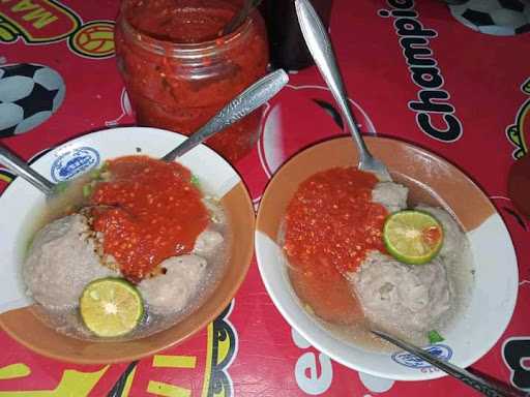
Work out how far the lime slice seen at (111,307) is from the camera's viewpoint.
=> Its depth is about 46.0 cm.
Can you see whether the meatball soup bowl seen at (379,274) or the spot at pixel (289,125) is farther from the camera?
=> The spot at pixel (289,125), by depth.
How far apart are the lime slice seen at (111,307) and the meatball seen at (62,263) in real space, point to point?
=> Straight line: 4.4 cm.
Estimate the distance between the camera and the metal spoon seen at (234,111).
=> 51.0 cm from the camera.
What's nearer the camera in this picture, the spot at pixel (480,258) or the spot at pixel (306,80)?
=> Going with the spot at pixel (480,258).
